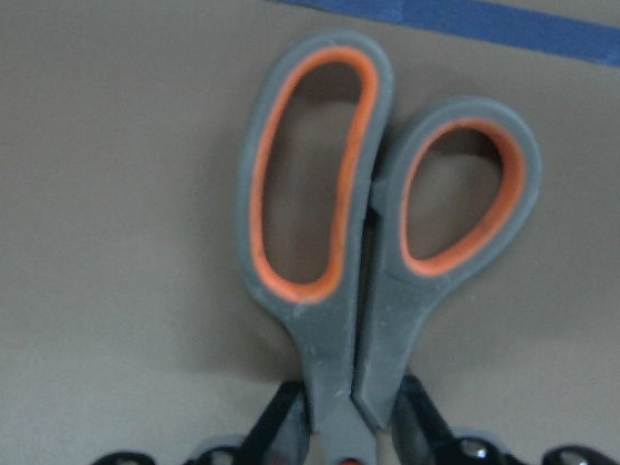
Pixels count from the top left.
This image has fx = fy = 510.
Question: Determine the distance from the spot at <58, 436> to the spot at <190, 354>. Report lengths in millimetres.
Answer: 46 mm.

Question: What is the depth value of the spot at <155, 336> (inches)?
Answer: 5.7 in.

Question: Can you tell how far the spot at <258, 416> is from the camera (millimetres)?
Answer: 151 mm.

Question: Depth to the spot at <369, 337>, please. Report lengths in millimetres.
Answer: 139 mm.

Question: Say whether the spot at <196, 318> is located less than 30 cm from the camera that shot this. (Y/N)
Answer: Y.

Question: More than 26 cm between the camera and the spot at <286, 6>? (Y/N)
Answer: N.

